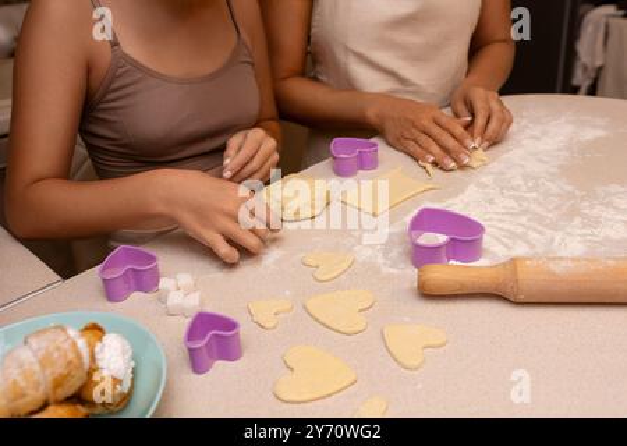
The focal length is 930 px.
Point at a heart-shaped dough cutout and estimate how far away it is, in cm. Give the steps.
Pixel: (312, 375)
Edge pixels: (276, 382), (351, 370)
Size in the image = √((351 − 276)² + (382 − 370)²) = 76 px
Real size ≈ 7.3 cm
Depth = focal length × real size ÷ size in the image = 930 × 7.3 ÷ 76 = 89.3 cm
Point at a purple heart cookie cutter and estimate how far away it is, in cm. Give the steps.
Pixel: (450, 241)
Edge pixels: (410, 234), (482, 240)
Size in the image = √((482 − 410)² + (240 − 234)²) = 72 px
Real size ≈ 8.2 cm
Depth = focal length × real size ÷ size in the image = 930 × 8.2 ÷ 72 = 105.9 cm
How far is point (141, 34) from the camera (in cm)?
125.8
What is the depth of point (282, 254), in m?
1.07
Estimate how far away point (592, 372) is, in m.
0.90
